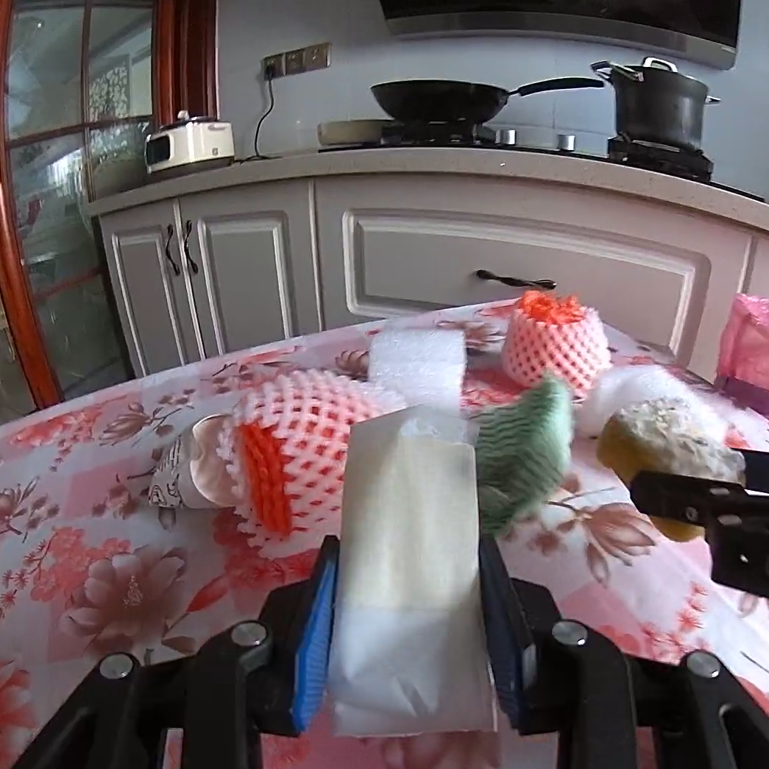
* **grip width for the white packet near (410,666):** 3.5cm.
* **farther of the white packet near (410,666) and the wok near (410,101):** The wok.
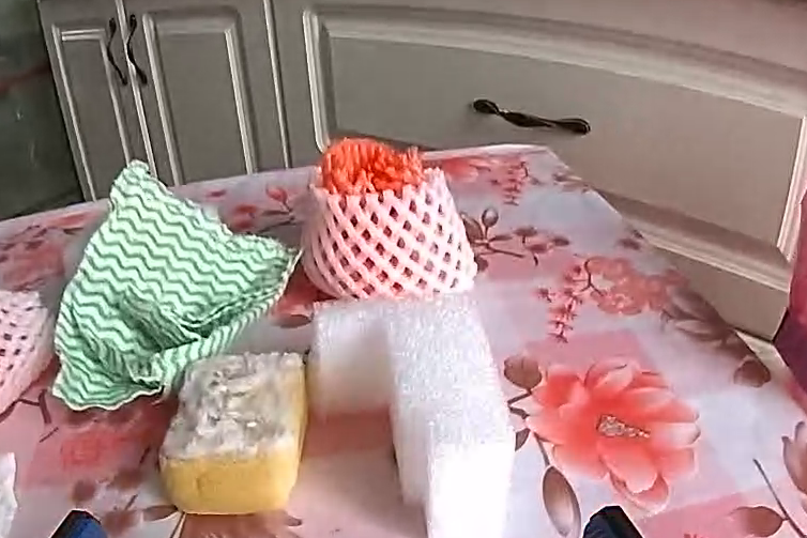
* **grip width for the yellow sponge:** 5.1cm.
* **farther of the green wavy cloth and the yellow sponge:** The green wavy cloth.
